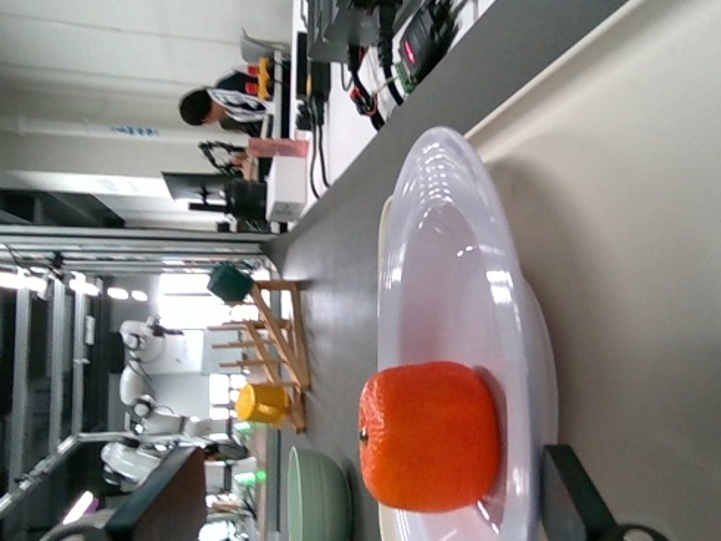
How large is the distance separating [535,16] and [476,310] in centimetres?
13.8

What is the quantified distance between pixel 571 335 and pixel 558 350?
1.1cm

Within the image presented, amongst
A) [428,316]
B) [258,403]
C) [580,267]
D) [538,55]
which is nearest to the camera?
[580,267]

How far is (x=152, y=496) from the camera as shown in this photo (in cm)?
12.9

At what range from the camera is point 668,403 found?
16.0 centimetres

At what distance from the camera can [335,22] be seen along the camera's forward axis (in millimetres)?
497

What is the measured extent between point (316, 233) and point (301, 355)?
23.9 centimetres

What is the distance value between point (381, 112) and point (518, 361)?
0.395 meters

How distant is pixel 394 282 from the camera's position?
34.8cm

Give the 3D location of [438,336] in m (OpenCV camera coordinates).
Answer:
(0.045, 0.038, 0.327)

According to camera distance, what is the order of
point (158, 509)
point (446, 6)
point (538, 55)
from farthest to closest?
point (446, 6), point (538, 55), point (158, 509)

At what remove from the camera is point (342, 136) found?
746 mm

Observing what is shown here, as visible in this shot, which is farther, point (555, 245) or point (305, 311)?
point (305, 311)

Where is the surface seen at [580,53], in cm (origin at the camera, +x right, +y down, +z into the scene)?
(7.6, -7.5, 19.1)

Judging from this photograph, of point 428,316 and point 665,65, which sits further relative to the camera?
point 428,316

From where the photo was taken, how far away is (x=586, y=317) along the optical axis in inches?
7.90

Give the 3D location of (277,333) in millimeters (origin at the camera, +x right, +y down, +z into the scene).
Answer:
(-148, 115, 1057)

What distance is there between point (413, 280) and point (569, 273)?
132 mm

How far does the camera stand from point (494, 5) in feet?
0.928

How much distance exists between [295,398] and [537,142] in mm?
883

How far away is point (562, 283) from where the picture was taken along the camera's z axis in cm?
21.6

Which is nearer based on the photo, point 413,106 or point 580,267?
point 580,267

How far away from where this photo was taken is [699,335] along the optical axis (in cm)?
15.0
